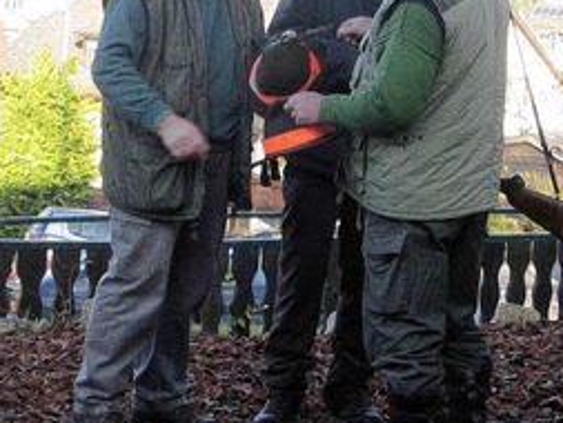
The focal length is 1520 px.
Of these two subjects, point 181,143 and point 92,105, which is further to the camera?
point 92,105

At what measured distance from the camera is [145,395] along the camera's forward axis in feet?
23.0

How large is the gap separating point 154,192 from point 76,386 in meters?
0.96

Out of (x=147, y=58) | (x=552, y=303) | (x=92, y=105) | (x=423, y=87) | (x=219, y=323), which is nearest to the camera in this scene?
(x=423, y=87)

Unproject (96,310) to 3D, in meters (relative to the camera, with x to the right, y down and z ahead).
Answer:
(-0.81, 0.44, 6.69)

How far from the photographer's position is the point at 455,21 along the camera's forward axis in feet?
18.7

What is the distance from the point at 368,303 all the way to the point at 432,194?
50 centimetres

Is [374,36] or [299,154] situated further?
[299,154]

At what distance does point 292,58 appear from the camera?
6462mm

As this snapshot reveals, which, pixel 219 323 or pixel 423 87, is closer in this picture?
pixel 423 87

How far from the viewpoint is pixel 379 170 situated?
5.80 m

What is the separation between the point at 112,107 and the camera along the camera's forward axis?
21.7 ft

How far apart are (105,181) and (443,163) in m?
1.62

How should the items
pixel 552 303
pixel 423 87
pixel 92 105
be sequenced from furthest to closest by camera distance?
pixel 92 105, pixel 552 303, pixel 423 87

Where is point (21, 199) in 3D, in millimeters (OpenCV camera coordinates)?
(-4622, -217, 27000)

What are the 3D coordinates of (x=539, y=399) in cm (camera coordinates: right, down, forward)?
(143, 104, 838)

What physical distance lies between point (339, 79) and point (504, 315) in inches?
244

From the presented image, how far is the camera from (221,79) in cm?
690

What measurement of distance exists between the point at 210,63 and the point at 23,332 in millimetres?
4345

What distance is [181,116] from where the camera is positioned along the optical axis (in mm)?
6662

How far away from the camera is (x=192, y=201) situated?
21.9 feet

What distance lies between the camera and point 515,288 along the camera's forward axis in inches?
506

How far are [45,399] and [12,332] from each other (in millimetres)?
2888
